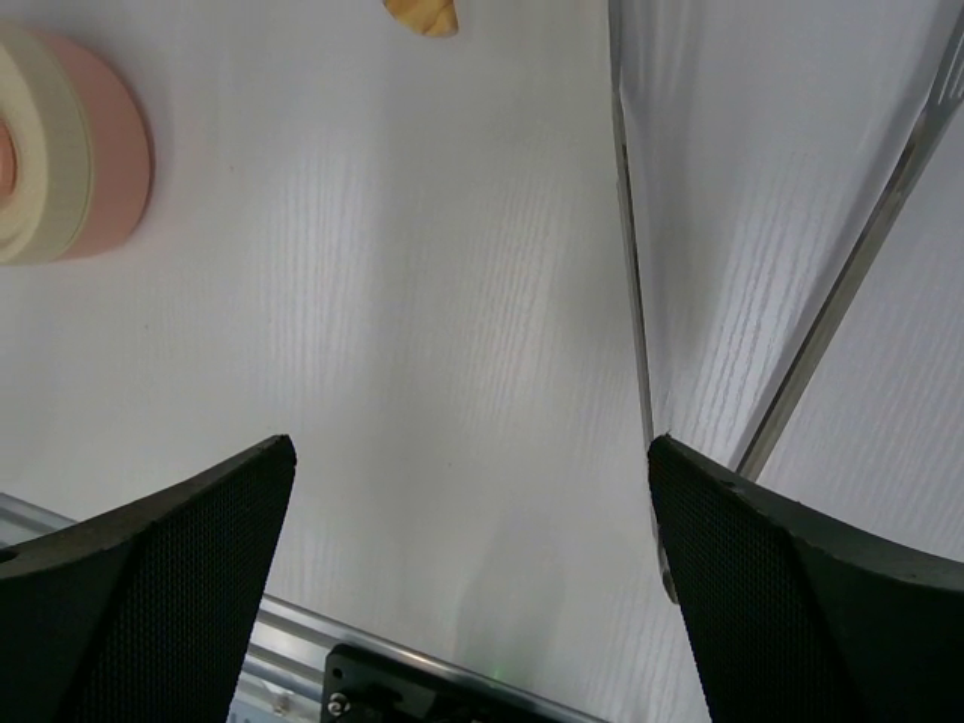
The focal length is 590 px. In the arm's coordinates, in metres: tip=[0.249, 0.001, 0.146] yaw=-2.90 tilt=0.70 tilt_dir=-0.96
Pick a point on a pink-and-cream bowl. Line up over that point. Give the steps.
Pink-and-cream bowl: at (76, 146)
Where the gripper would land: (554, 347)
Gap right in the picture ≈ -0.216 m
Gap up in the picture ≈ 0.088 m
Picture right, in the arm's axes = (cos(yaw), sin(yaw)) = (cos(-2.90), sin(-2.90)) = (-0.971, -0.239)
Picture up, in the arm's axes = (-sin(yaw), cos(yaw)) = (0.239, -0.971)
Move = gap right × picture right + gap up × picture up = -0.216 × (-0.971, -0.239) + 0.088 × (0.239, -0.971) = (0.231, -0.034) m
Target = tip + move = (0.249, 0.001) + (0.231, -0.034) = (0.480, -0.033) m
Length of the move = √(0.231² + (-0.034)²) = 0.233 m
Lined up before the move (within 0.02 m)? 0.233 ≥ 0.02, so no
